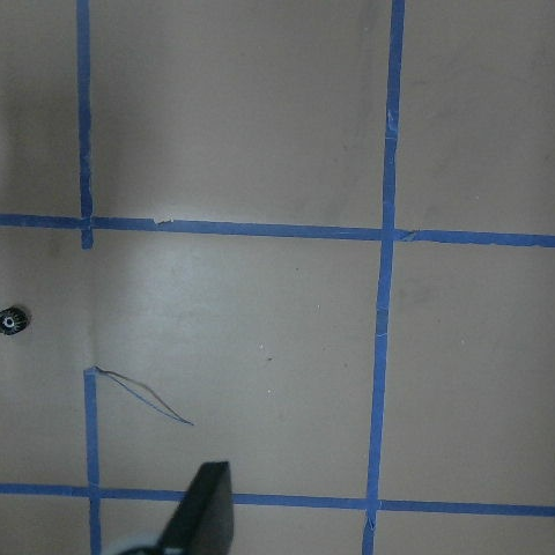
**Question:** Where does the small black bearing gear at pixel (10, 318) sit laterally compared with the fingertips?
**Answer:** 29.5 cm to the left

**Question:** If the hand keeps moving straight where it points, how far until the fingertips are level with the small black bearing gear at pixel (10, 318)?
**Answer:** 28.4 cm

